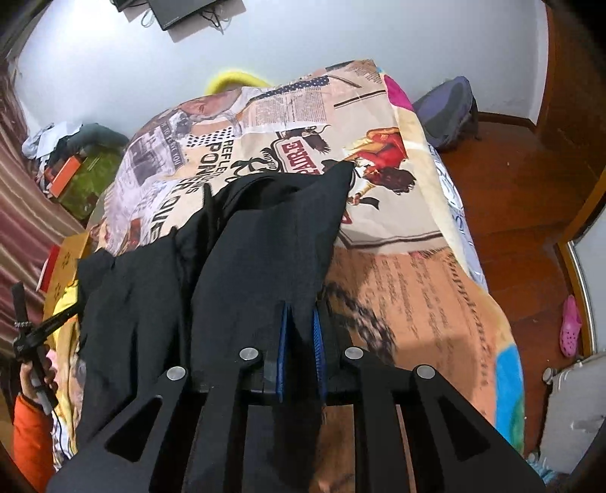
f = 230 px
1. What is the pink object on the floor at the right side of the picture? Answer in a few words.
a pink shoe
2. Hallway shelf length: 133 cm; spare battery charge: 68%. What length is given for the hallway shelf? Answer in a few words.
133 cm
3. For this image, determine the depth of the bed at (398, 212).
286 millimetres
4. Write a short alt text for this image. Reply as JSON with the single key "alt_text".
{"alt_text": "Black gripper jaws in front of a dark garment spread out in a bedroom"}
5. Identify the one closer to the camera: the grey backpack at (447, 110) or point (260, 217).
Point (260, 217)
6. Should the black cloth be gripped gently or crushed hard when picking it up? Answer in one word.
Gently
